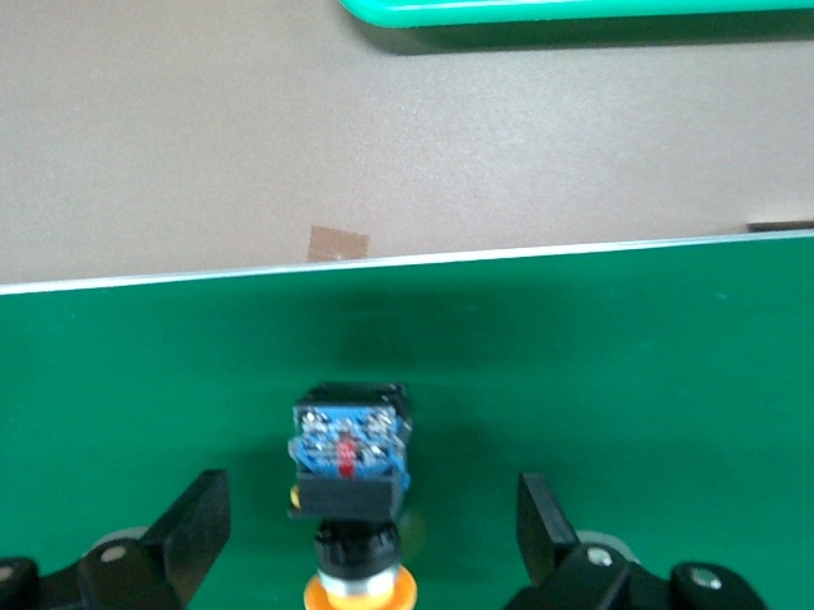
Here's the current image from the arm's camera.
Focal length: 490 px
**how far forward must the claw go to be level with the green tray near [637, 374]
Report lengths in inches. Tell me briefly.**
0.2 inches along the approach axis.

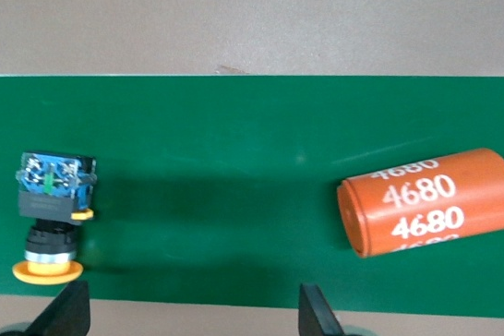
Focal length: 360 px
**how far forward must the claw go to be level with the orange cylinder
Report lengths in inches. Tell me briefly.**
1.2 inches along the approach axis.

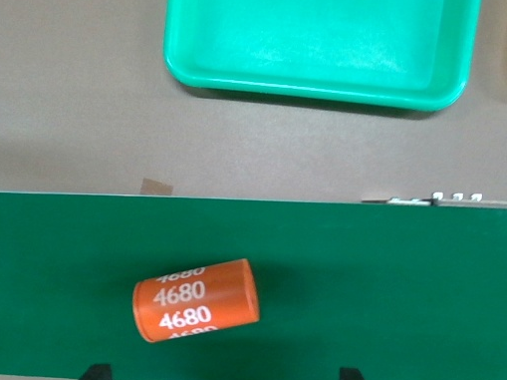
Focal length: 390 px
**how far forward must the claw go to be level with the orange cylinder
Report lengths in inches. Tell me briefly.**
3.2 inches along the approach axis.

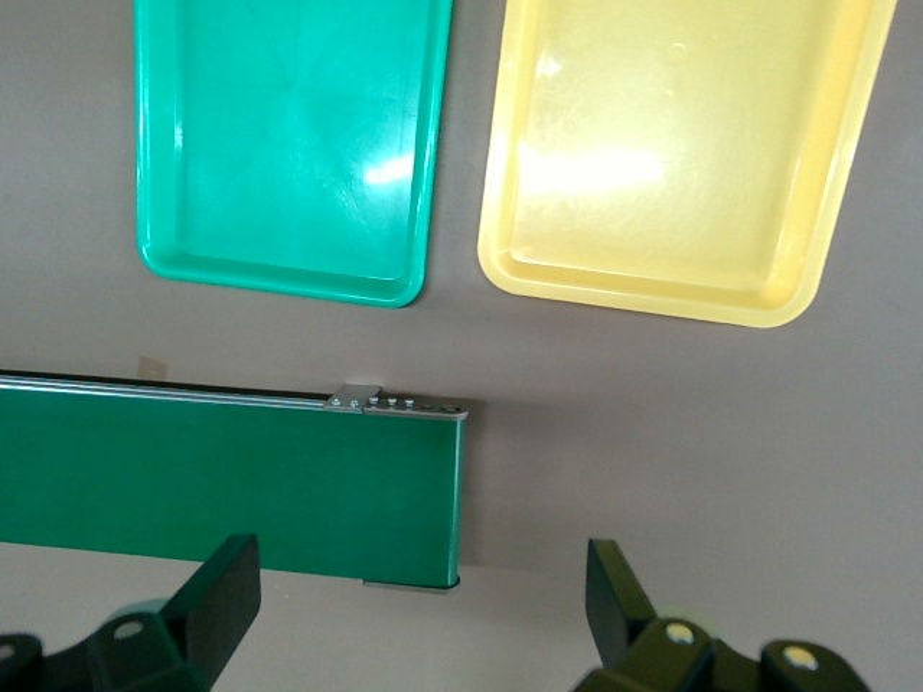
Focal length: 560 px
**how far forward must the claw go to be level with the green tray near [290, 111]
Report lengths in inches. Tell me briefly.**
13.0 inches along the approach axis.

